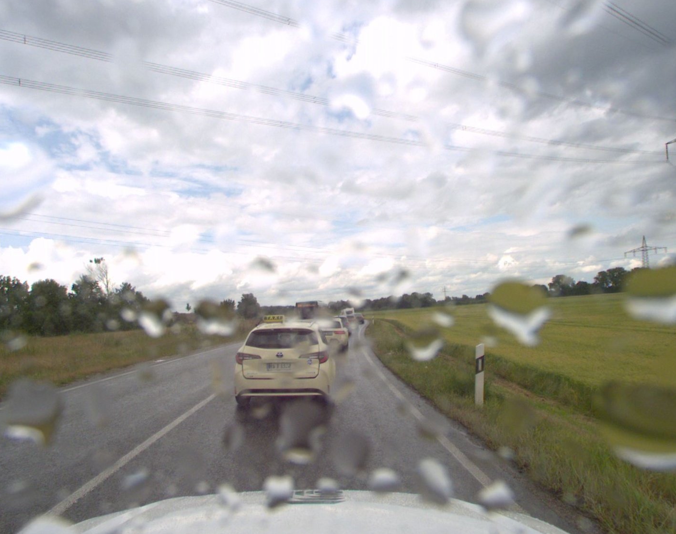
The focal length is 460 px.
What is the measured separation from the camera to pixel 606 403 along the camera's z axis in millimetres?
10254

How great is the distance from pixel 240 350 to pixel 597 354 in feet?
49.9

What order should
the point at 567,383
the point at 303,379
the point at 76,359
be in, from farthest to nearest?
the point at 76,359
the point at 567,383
the point at 303,379

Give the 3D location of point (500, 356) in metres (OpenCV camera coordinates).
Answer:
(5.73, 3.22, 17.00)

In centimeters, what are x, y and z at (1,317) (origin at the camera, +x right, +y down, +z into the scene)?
(-5804, 846, 7444)

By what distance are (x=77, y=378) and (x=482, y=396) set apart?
1037cm

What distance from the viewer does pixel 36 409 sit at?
747 centimetres

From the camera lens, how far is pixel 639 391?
9.60m

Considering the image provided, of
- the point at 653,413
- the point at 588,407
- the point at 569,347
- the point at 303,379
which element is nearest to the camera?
the point at 303,379

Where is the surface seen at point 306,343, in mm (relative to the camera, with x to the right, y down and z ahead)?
(-540, 1218, 7336)

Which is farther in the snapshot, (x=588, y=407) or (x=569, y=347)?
(x=569, y=347)

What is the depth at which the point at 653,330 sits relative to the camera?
94.9 ft

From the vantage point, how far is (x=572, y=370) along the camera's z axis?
42.4ft

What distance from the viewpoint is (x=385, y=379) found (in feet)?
35.5

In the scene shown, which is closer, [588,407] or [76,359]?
[588,407]

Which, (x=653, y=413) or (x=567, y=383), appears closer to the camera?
(x=653, y=413)

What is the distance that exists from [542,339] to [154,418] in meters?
23.6

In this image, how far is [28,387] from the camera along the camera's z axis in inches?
416

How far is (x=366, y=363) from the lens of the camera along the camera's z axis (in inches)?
574

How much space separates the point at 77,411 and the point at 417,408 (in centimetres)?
569

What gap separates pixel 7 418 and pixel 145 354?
13.9 metres

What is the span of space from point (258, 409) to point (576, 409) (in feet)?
24.4

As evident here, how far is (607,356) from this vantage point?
55.0ft
